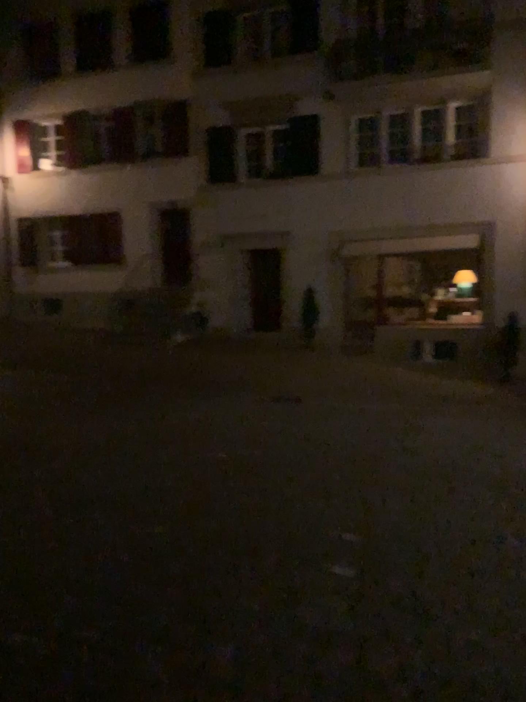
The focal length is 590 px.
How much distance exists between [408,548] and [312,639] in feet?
4.00

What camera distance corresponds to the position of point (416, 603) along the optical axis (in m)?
3.03

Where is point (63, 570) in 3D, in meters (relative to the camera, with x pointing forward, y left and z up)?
(3.17, 1.07, -1.22)

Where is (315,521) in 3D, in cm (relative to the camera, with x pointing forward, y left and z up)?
(403, -36, -121)

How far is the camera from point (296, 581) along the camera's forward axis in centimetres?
318

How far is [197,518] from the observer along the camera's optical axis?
13.0 feet

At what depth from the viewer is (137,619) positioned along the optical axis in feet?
9.00

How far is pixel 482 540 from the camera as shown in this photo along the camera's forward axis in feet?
12.7

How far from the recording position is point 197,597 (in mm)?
2959

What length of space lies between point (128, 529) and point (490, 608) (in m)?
2.13

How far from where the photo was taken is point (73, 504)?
403cm

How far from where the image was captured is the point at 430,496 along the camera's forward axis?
4609 mm

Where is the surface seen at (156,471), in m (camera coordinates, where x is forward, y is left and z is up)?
(4.81, 0.86, -1.04)

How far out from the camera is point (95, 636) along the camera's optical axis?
2.61m
